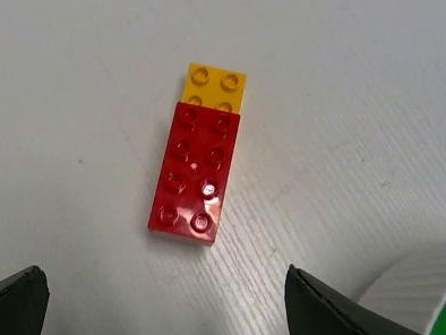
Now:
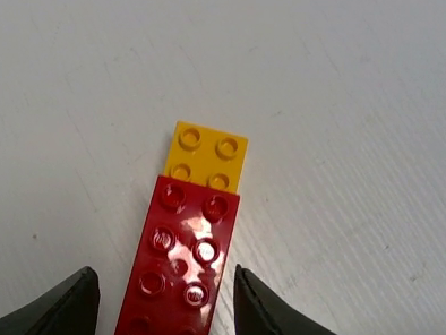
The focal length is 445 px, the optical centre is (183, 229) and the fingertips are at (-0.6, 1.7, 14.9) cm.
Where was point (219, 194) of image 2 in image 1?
[224, 113]
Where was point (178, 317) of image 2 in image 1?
[196, 204]
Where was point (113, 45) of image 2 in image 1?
[134, 5]
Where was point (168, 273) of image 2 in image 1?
[187, 172]
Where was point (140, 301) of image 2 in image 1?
[167, 194]
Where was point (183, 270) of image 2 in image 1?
[198, 170]
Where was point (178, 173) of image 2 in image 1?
[192, 102]
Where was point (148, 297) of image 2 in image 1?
[173, 190]
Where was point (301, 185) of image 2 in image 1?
[291, 112]
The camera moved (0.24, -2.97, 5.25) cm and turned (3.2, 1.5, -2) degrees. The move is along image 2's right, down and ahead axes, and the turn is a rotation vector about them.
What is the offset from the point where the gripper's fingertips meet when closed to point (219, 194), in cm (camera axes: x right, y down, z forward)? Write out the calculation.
In image 1: (224, 113)
Lens distortion: small
Corrected for the turn = (224, 113) rotated by (-3.2, -1.5, 2) degrees = (215, 141)
Parallax in y = 141 − 194 = -53 px
Pixels from centre = 141 − 229 = -88 px
Depth = (focal length × move down − pixels from centre × move ahead) / parallax = (445 × (-2.97) − (-88) × 5.25) / (-53) = (-1321.65 − (-462)) / (-53) = -859.65 / (-53) = 16.2 cm
Right of the camera = (x − centre x) × depth / focal length = (219 − 183) × 16.2 / 445 = 1.3 cm
Down from the camera = (y − centre y) × depth / focal length = (194 − 229) × 16.2 / 445 = -1.3 cm
Offset = (right, down, depth) − fingertips = (1.3, -1.3, 16.2) − (-0.6, 1.7, 14.9) = (1.9, -3.0, 1.3) cm
Between the fingers? no
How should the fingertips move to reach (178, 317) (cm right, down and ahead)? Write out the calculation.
In image 1: (196, 204)
Lens distortion: small
Corrected for the turn = (196, 204) rotated by (-3.2, -1.5, 2) degrees = (185, 229)
Parallax in y = 229 − 317 = -88 px
Pixels from centre = 229 − 229 = 0 px
Depth = (focal length × move down − pixels from centre × move ahead) / parallax = (445 × (-2.97) − 0 × 5.25) / (-88) = (-1321.65 − 0) / (-88) = -1321.65 / (-88) = 15.0 cm
Right of the camera = (x − centre x) × depth / focal length = (178 − 183) × 15.0 / 445 = -0.2 cm
Down from the camera = (y − centre y) × depth / focal length = (317 − 229) × 15.0 / 445 = 3.0 cm
Offset = (right, down, depth) − fingertips = (-0.2, 3.0, 15.0) − (-0.6, 1.7, 14.9) = (0.4, 1.3, 0.1) cm
Between the fingers? yes
